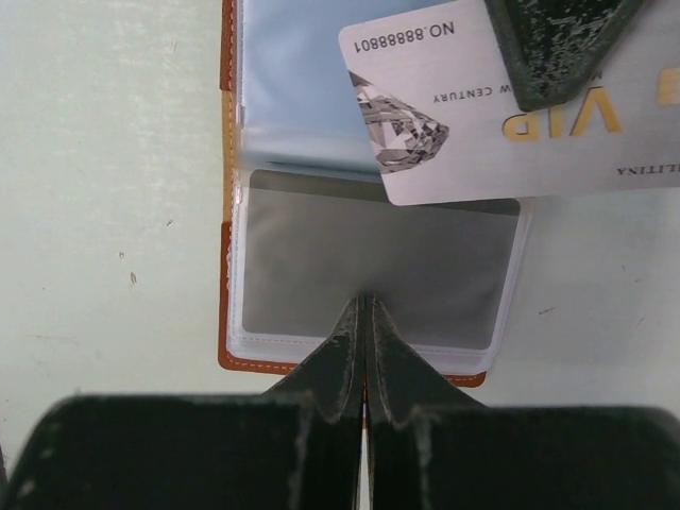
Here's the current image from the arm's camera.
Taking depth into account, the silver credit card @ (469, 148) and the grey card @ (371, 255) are 47 mm apart.
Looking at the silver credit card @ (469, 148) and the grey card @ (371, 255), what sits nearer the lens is the silver credit card.
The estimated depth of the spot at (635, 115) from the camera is 100 mm.
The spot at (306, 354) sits 156 mm from the camera.
